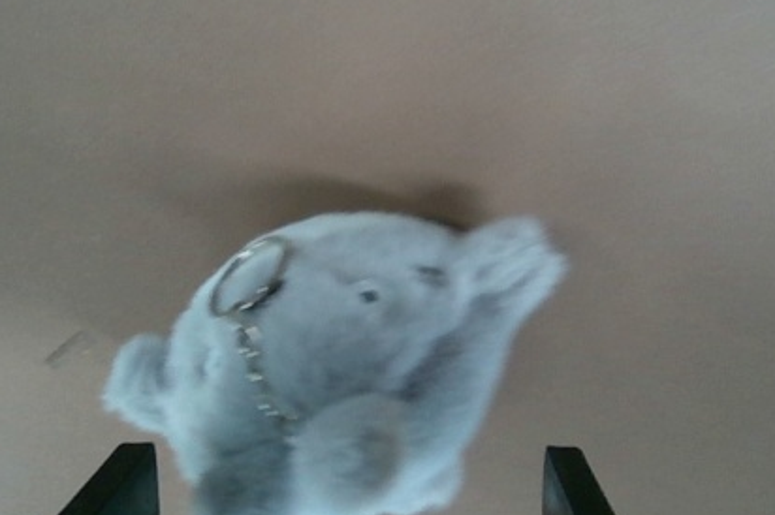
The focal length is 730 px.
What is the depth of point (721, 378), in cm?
22.8
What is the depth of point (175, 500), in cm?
25.7
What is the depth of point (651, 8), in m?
0.187
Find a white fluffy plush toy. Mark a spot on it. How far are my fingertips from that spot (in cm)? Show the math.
Where the fingertips would meet: pixel (349, 494), depth: about 16.4 cm
White fluffy plush toy: pixel (320, 384), depth: about 16.8 cm
Forward = object depth - fingertip depth = 16.8 - 16.4 = 0.4 cm
Right of the fingertips: about -0.7 cm
Down from the fingertips: about -2.4 cm
Distance = sqrt(forward^2 + right^2 + down^2) = sqrt(0.4^2 + (-0.7)^2 + (-2.4)^2) = 2.5 cm
